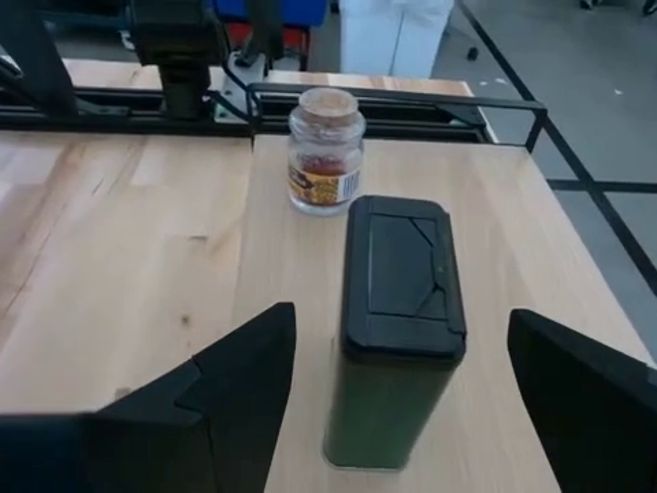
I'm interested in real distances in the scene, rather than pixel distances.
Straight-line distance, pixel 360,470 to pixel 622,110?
Roughly 108.0 inches
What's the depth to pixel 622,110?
Roughly 88.9 inches
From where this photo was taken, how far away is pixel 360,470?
Roughly 6.4 inches
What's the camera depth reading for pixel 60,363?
Roughly 13.6 inches
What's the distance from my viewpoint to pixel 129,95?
Roughly 22.8 inches
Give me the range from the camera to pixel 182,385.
Roughly 2.6 inches
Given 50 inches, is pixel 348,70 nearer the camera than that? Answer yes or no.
No
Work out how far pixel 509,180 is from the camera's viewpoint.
Roughly 11.5 inches
